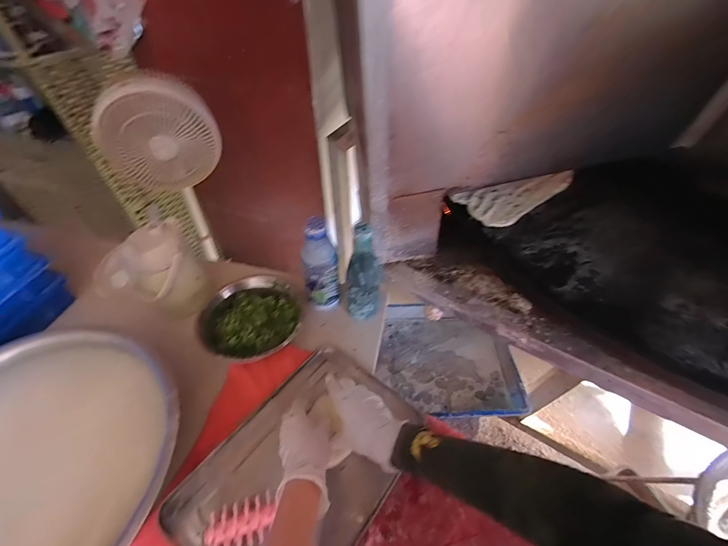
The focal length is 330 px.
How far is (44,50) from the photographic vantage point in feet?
2.595

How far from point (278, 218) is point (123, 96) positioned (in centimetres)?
75.5

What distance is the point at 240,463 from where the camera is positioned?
1.624 ft

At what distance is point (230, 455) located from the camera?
49.6 centimetres

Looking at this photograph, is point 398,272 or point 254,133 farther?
point 254,133

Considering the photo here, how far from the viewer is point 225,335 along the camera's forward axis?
575 mm

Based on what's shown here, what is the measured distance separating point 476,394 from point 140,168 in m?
1.013

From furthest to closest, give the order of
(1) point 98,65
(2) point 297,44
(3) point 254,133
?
1. (3) point 254,133
2. (2) point 297,44
3. (1) point 98,65

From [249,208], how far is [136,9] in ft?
2.253

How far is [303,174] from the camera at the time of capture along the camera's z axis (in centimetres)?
127.7

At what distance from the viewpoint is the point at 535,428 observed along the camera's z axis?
1112 millimetres

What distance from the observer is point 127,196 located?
3.560ft

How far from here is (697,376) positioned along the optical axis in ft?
1.443

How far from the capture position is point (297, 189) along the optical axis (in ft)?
4.339

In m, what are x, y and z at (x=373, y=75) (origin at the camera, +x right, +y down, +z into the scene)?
(0.010, -0.199, 0.329)

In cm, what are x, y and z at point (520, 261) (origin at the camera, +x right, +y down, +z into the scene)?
(26.0, -1.9, 54.4)

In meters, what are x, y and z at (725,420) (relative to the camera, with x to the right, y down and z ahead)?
(0.519, 0.212, 0.469)

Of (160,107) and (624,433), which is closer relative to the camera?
(160,107)

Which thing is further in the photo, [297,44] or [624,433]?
[624,433]

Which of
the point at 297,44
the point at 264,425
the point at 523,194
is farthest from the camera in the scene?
the point at 297,44

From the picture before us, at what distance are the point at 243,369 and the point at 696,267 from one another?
0.780 m

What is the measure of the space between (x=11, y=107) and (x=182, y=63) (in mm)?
564

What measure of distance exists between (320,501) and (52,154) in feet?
4.436
